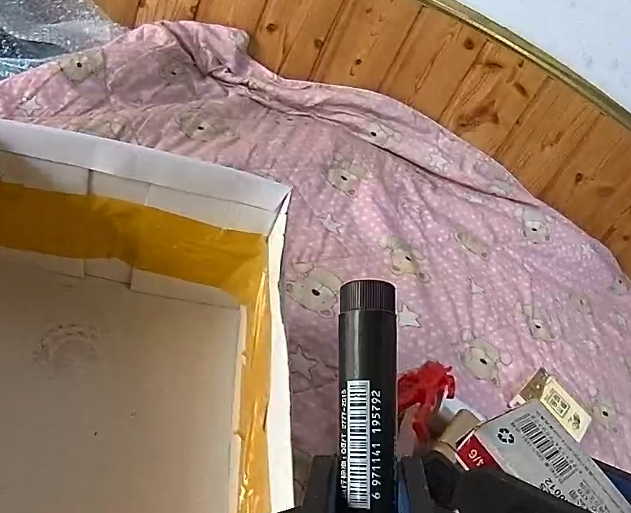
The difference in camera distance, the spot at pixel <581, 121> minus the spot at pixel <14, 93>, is 0.17 metres.
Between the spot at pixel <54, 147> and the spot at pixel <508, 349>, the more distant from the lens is the spot at pixel <508, 349>.
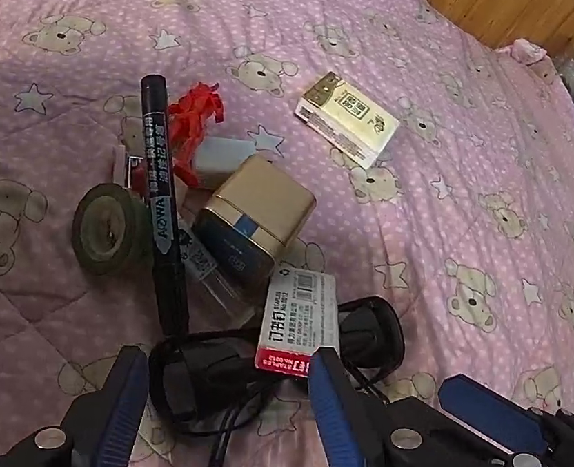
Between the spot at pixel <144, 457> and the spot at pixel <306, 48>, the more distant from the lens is the spot at pixel <306, 48>.
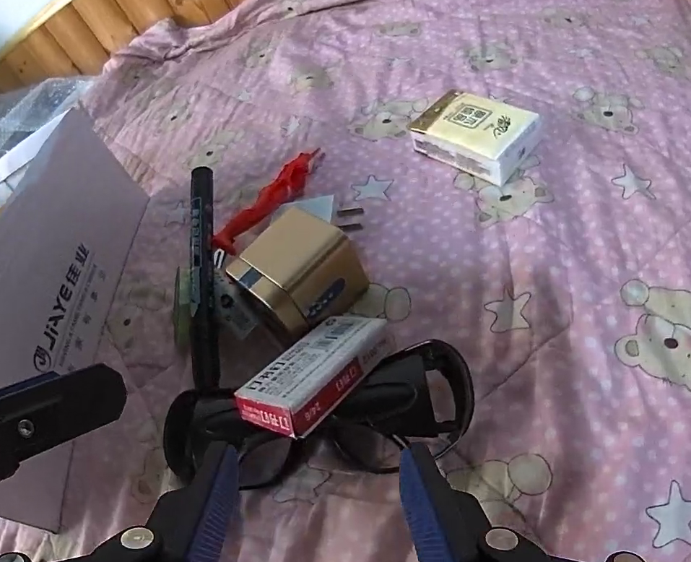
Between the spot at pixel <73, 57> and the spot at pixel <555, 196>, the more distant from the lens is the spot at pixel <73, 57>.
